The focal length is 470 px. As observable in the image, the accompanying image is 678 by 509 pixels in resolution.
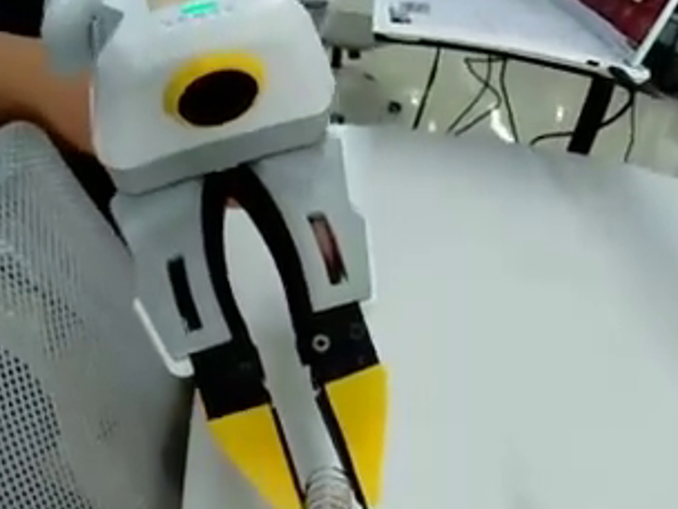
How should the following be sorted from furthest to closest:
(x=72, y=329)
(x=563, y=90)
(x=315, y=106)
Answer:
(x=563, y=90) → (x=72, y=329) → (x=315, y=106)

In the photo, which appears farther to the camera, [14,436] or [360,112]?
[360,112]

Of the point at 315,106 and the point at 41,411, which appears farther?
the point at 41,411

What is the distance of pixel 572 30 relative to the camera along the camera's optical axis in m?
0.422

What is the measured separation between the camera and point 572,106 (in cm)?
276.4

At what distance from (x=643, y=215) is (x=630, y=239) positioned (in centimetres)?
7.3

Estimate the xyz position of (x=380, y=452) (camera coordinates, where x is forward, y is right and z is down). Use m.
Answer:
(0.144, 0.014, 0.064)

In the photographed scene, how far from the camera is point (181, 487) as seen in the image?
0.233m

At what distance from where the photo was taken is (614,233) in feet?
1.386

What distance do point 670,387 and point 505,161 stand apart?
289 mm

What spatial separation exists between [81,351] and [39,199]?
0.075 m

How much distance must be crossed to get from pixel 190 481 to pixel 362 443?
0.125 meters

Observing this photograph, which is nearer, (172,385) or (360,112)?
(172,385)

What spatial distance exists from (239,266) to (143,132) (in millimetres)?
218

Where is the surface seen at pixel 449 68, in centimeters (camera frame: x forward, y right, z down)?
(285.7, 71.1, -122.8)

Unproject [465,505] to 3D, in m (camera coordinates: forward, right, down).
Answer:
(0.219, 0.070, 0.130)

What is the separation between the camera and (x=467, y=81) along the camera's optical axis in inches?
106.89

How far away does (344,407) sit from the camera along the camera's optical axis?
14.6 cm

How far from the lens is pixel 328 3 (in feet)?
6.206

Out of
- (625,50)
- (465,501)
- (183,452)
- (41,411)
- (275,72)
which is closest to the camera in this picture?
(275,72)

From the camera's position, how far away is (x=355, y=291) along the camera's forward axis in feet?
0.512

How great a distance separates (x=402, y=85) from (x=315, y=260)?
2.552 metres

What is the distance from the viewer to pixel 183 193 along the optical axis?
0.502 feet
